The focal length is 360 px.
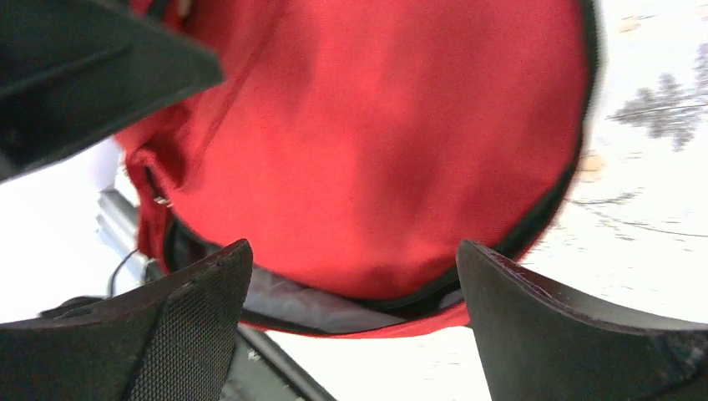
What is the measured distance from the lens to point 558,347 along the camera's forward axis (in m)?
0.075

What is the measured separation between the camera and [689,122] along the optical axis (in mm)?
190

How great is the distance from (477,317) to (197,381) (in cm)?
9.1

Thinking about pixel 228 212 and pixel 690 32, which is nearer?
pixel 690 32

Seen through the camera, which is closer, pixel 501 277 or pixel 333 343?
pixel 501 277

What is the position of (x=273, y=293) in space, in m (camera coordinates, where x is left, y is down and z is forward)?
(0.060, 0.064, 0.258)

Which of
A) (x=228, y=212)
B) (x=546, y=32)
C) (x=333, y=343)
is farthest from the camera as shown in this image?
(x=333, y=343)

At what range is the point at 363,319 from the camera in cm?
22.8

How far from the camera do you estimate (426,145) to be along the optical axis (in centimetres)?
19.3

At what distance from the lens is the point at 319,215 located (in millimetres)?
230

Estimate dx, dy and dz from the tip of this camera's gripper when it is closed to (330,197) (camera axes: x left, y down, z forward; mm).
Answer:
(16, -23, 72)

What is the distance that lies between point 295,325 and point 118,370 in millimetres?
177

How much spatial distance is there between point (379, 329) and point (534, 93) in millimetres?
148

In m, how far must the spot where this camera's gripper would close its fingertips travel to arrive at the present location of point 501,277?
0.062

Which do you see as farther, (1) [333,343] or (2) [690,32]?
(1) [333,343]

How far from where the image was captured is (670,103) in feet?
0.634

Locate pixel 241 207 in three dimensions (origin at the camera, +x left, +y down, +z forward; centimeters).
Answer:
(8.1, 0.2, 25.2)

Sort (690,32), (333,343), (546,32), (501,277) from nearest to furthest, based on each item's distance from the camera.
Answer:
(501,277) < (546,32) < (690,32) < (333,343)

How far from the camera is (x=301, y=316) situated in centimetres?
24.0

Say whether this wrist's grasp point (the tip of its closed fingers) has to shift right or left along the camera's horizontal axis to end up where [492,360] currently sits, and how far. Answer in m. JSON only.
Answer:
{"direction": "right", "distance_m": 0.043}

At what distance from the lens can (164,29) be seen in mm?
129

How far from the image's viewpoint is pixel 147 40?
0.126 m

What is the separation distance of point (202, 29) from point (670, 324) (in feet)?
0.785

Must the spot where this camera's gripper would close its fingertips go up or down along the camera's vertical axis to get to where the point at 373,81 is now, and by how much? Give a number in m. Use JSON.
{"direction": "up", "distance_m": 0.084}

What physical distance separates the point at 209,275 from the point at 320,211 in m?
0.124

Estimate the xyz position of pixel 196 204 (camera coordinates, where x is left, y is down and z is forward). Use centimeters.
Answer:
(11.9, 0.0, 26.7)

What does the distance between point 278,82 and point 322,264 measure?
118 mm
